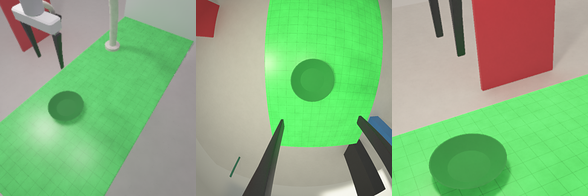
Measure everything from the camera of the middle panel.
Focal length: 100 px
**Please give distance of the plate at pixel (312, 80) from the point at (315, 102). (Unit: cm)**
I'd say 9 cm.

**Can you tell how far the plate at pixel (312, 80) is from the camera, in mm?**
Estimated at 337 mm.

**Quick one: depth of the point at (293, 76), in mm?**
Close to 322 mm.

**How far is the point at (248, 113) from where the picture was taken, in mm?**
Depth: 1484 mm.

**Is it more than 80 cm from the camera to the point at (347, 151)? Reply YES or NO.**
YES

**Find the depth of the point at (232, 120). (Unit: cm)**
Roughly 160 cm.

